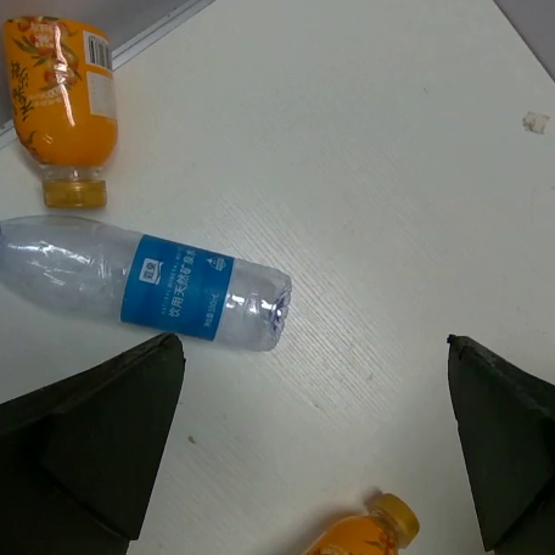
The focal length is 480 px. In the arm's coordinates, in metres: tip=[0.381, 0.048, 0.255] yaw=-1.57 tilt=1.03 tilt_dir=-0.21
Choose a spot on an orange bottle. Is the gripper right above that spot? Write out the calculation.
Orange bottle: at (61, 105)
Going straight down, the gripper lands at: (231, 345)
Error right in the image ≈ -0.114 m
Error up in the image ≈ 0.150 m
Image right, in the arm's axes = (cos(yaw), sin(yaw)) = (cos(-1.57), sin(-1.57)) = (0.001, -1.000)
Image up, in the arm's axes = (-sin(yaw), cos(yaw)) = (1.000, 0.001)
Move = error right × image right + error up × image up = -0.114 × (0.001, -1.000) + 0.150 × (1.000, 0.001) = (0.150, 0.114) m
Goal = tip + move = (0.381, 0.048) + (0.150, 0.114) = (0.531, 0.162) m
Length of the move = √(0.150² + 0.114²) = 0.188 m
Lined up (within 0.02 m)? 0.188 ≥ 0.02, so no
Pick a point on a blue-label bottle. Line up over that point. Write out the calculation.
Blue-label bottle: at (133, 280)
Going straight down, the gripper lands at: (231, 345)
Error right in the image ≈ -0.066 m
Error up in the image ≈ 0.041 m
Image right, in the arm's axes = (cos(yaw), sin(yaw)) = (cos(-1.57), sin(-1.57)) = (0.001, -1.000)
Image up, in the arm's axes = (-sin(yaw), cos(yaw)) = (1.000, 0.001)
Move = error right × image right + error up × image up = -0.066 × (0.001, -1.000) + 0.041 × (1.000, 0.001) = (0.041, 0.066) m
Goal = tip + move = (0.381, 0.048) + (0.041, 0.066) = (0.422, 0.114) m
Length of the move = √(0.041² + 0.066²) = 0.078 m
Lined up before the move (within 0.02 m)? 0.078 ≥ 0.02, so no
